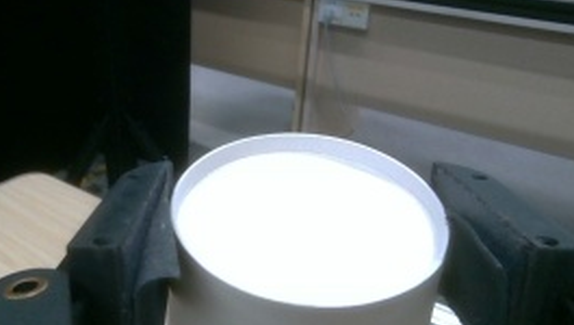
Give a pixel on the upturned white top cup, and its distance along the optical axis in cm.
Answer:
(308, 269), 8 cm
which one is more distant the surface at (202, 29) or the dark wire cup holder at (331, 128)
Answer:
no dark wire cup holder visible
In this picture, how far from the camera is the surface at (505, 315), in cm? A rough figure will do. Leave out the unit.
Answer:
7
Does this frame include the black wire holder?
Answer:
no
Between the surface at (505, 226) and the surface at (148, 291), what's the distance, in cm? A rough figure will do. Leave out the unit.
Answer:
6
